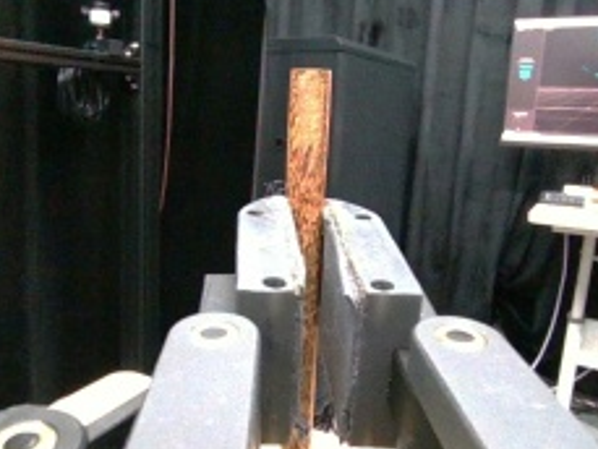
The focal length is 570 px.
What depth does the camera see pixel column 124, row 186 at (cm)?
Roughly 146.9 cm
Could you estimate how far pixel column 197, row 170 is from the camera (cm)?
Roughly 147.7 cm
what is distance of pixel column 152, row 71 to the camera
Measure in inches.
Roughly 55.4 in
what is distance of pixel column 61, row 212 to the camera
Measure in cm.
Roughly 131.0 cm
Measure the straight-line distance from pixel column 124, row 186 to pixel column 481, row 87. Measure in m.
Roughly 1.237 m
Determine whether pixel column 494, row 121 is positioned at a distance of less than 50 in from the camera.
No
